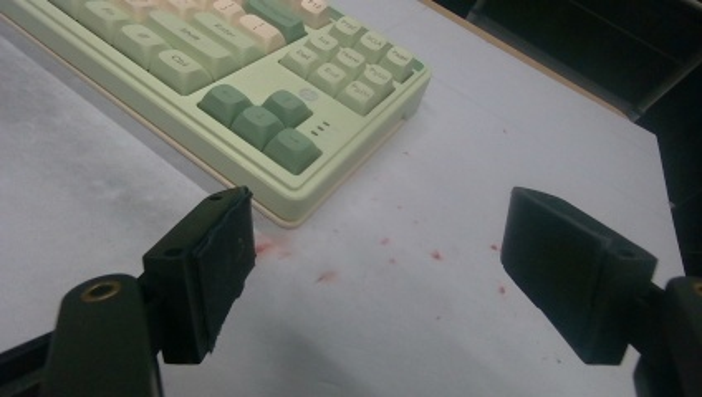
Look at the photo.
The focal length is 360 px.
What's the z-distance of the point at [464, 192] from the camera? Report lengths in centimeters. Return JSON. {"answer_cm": 22.0}
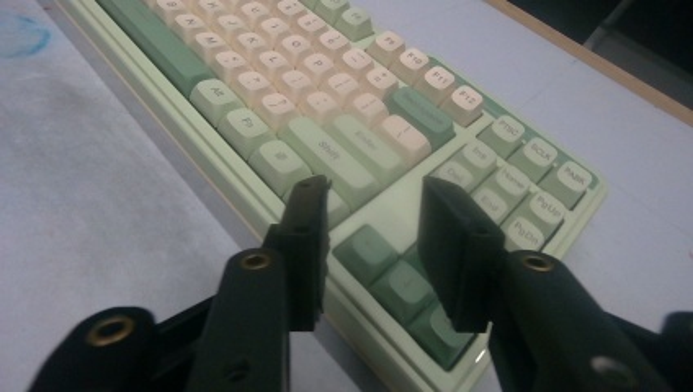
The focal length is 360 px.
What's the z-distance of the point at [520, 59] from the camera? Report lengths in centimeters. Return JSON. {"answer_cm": 31.5}
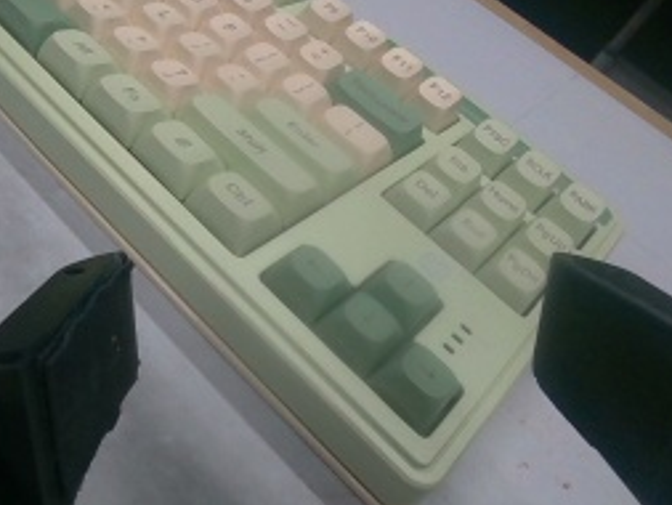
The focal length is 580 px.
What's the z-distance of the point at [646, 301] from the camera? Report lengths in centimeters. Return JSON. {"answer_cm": 8.2}
